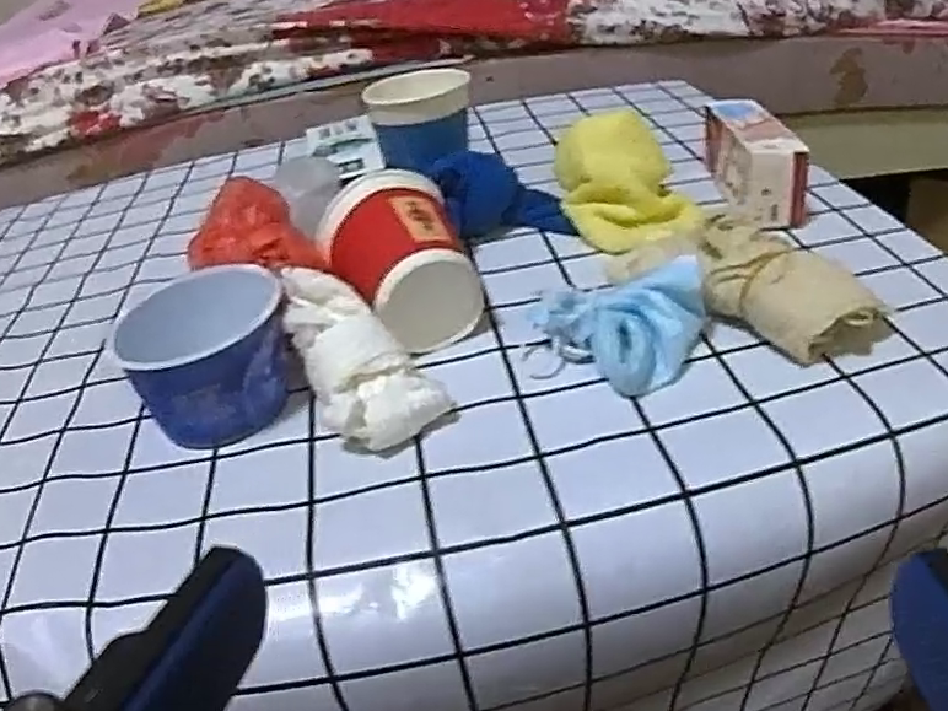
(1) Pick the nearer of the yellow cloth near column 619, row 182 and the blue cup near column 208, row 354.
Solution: The blue cup
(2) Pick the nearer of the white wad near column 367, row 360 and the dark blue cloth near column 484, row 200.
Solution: The white wad
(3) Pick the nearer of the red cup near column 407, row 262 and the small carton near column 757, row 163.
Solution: The red cup
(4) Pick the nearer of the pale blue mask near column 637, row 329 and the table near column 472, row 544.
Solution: The table
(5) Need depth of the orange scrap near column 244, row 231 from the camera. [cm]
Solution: 35.8 centimetres
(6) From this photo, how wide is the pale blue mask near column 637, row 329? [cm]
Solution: 6.8 centimetres
